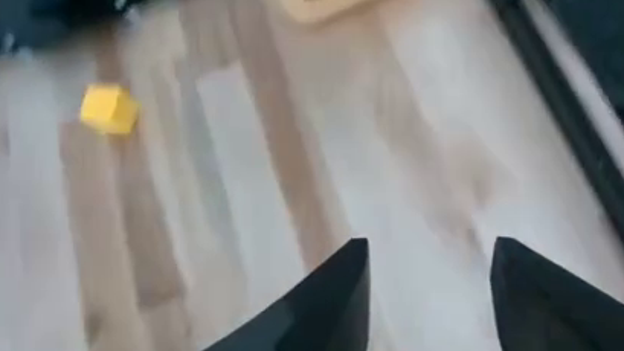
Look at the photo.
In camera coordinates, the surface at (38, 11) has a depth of 0.478 metres.
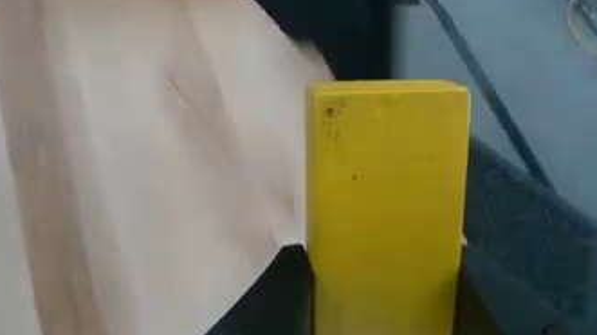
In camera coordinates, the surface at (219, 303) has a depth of 0.304 metres.
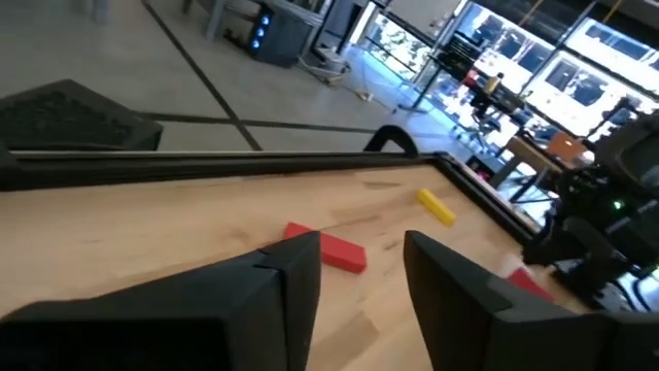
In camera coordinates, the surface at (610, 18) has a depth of 3.696 metres.
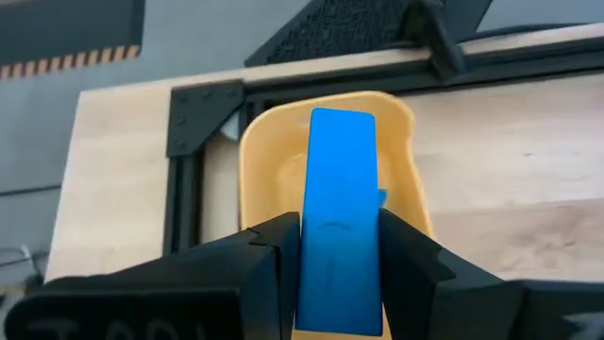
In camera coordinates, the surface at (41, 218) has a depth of 1.107 metres.
